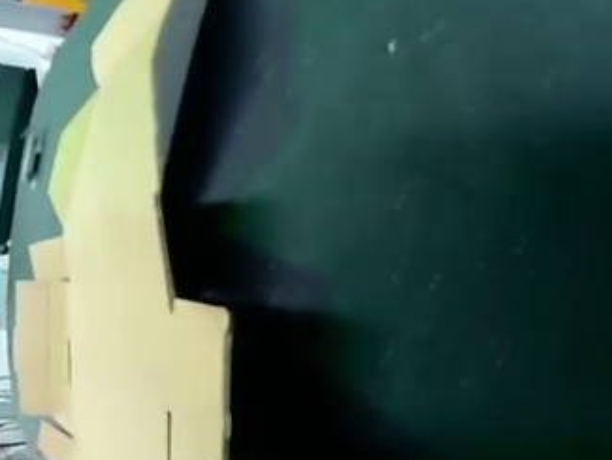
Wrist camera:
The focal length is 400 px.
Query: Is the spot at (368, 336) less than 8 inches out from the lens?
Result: yes
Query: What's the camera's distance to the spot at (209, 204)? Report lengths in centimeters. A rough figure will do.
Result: I'd estimate 16 centimeters.
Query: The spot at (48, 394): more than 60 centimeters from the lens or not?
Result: no
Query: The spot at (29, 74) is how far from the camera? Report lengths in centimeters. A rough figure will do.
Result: The camera is 114 centimeters from the spot at (29, 74).
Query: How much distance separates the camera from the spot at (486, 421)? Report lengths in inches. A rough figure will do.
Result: I'd estimate 3 inches.
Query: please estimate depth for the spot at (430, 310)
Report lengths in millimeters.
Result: 92 millimeters or so.
